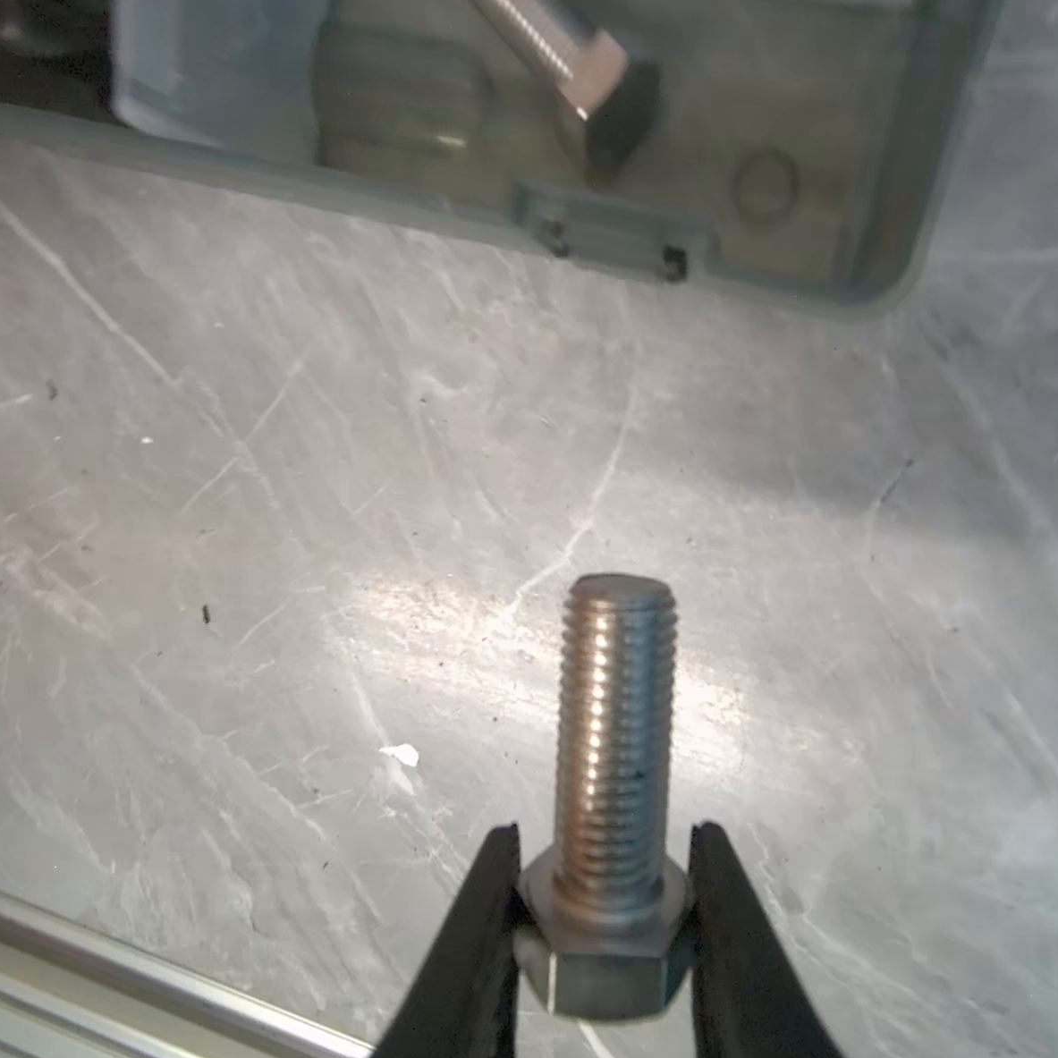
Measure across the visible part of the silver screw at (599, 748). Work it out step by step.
Actual size ~ 1.4 cm
Endpoints: (558, 747), (669, 752)
Apparent size = sqrt((669 - 558)**2 + (752 - 747)**2) = 111 px
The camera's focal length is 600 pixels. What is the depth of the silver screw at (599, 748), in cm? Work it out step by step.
Distance = focal length * actual size / apparent size = 600 * 1.4 / 111 = 7.6 cm
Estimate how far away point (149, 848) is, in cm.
23.5
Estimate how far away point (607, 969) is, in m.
0.065
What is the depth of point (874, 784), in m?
0.173
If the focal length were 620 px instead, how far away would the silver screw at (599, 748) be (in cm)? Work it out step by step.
Distance = focal length * actual size / apparent size = 620 * 1.4 / 111 = 7.8 cm
